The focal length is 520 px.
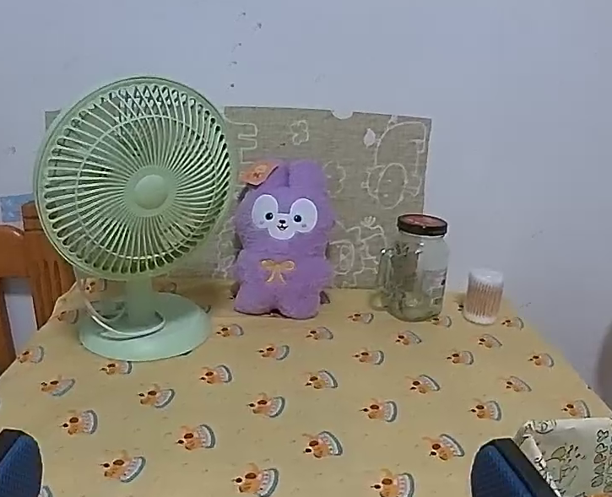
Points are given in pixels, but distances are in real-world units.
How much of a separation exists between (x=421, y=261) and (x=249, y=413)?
0.342 meters

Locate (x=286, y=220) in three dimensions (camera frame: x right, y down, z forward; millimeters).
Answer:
(-27, -38, 721)

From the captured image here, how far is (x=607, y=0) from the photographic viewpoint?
729 millimetres

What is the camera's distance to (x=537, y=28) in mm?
743

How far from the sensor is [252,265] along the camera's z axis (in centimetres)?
72.1

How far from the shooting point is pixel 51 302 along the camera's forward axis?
77.6cm

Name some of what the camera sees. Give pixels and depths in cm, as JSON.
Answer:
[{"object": "desk", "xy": [247, 456], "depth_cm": 43.9}]

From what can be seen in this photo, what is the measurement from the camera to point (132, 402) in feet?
1.646

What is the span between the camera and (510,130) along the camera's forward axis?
79.2cm

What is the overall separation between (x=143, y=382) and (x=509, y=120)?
0.672 meters

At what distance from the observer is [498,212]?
0.833 m

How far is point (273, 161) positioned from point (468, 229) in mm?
338

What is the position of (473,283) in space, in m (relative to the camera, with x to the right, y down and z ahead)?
(0.249, 0.048, 0.740)

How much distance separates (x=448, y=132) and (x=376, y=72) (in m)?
0.146

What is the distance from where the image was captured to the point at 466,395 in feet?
1.820

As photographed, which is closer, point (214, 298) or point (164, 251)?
point (164, 251)

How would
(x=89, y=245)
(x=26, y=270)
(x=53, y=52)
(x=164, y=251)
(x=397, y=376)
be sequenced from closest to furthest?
(x=89, y=245), (x=164, y=251), (x=397, y=376), (x=53, y=52), (x=26, y=270)

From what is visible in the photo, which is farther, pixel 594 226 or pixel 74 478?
pixel 594 226
